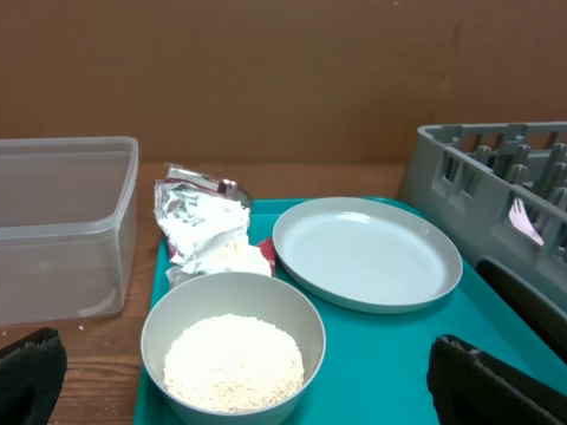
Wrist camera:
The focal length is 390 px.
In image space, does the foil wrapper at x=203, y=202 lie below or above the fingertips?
above
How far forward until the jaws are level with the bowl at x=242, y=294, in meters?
0.173 meters
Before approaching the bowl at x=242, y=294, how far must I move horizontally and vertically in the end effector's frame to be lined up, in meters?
left 0.005 meters, then down 0.118 meters
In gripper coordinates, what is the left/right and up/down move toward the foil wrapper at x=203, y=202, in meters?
left 0.046 meters, then down 0.089 meters
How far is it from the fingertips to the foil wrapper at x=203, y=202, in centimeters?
30.2 centimeters
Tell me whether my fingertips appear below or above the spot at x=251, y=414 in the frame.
above
